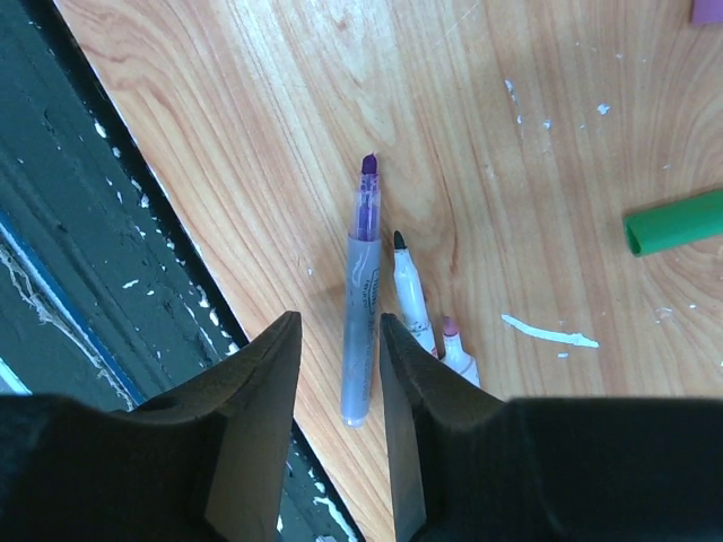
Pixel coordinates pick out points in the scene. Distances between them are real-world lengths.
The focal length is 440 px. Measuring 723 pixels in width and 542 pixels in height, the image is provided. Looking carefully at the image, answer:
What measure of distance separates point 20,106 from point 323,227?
0.368 feet

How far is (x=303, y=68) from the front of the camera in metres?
0.128

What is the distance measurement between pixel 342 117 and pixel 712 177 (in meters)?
0.106

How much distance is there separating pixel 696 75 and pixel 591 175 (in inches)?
1.30

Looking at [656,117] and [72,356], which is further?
[72,356]

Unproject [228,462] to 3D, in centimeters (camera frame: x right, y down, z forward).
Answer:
(-2.0, 3.0, 6.8)

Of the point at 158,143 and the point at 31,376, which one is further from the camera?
the point at 31,376

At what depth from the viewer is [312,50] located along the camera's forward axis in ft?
0.412

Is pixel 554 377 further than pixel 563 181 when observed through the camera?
Yes

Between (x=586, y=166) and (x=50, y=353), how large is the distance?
23.0 centimetres

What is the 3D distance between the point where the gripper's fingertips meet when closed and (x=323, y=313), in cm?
1.7

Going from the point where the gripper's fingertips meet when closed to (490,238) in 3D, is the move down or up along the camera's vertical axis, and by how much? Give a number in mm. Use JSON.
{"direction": "up", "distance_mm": 29}

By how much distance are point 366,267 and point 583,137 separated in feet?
0.243

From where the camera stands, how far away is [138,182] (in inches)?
6.17

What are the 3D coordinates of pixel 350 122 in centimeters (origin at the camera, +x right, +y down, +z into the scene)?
(-0.2, -4.4, 13.3)

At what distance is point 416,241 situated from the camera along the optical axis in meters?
0.145

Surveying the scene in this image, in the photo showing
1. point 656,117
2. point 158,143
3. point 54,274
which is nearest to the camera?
point 656,117

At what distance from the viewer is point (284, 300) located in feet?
0.543

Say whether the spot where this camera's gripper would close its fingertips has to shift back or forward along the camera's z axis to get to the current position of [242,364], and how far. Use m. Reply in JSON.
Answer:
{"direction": "back", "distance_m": 0.051}

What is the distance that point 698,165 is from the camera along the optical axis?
120mm

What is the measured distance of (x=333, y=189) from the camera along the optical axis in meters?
0.143

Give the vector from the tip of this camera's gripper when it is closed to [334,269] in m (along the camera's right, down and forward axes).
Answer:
(-0.002, -0.019, 0.006)

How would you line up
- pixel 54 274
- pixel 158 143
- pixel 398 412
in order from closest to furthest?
pixel 398 412
pixel 158 143
pixel 54 274

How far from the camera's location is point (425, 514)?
66 mm

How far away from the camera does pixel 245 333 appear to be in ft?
0.579

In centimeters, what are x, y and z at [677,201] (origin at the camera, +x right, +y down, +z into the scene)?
(9.1, -1.9, 12.5)

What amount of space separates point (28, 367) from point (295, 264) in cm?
15.0
